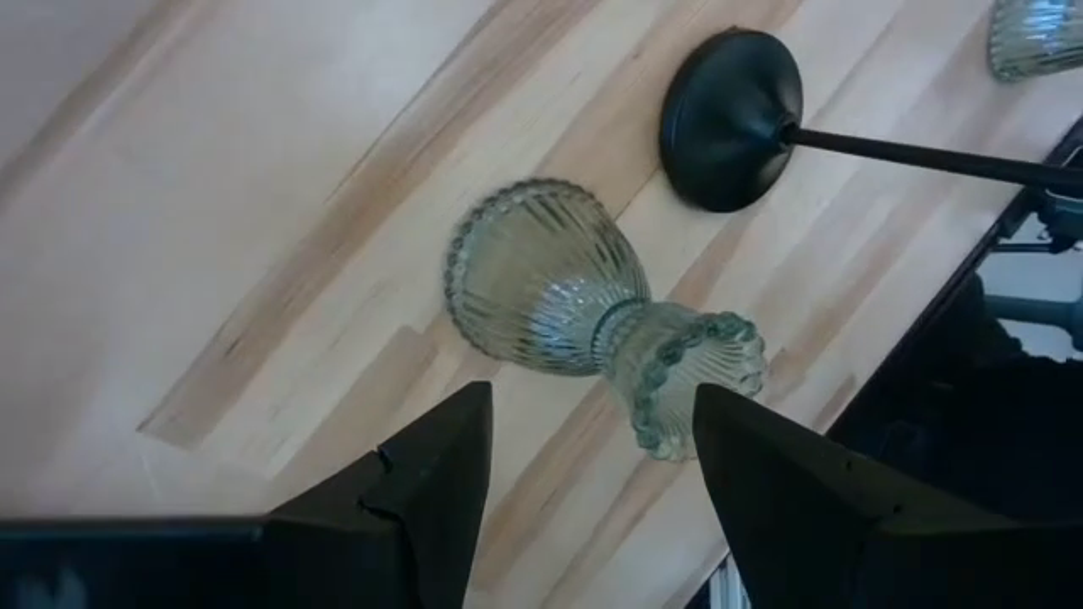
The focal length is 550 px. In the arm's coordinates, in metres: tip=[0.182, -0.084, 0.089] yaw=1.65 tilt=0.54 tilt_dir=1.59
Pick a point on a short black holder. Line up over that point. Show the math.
Short black holder: at (735, 102)
Going straight down, the gripper lands at: (435, 279)
Gap right in the picture: about 0.110 m
Gap up in the picture: about 0.054 m
Picture right, in the arm's axes = (cos(yaw), sin(yaw)) = (cos(1.65), sin(1.65)) = (-0.079, 0.997)
Picture up, in the arm's axes = (-sin(yaw), cos(yaw)) = (-0.997, -0.079)
Move = gap right * picture right + gap up * picture up = 0.110 * (-0.079, 0.997) + 0.054 * (-0.997, -0.079) = (-0.063, 0.105) m
Target = tip + move = (0.182, -0.084) + (-0.063, 0.105) = (0.119, 0.021) m
Distance to move = sqrt((-0.063)^2 + 0.105^2) = 0.122 m
Lined up before the move (within 0.02 m)? 0.122 >= 0.02, so no
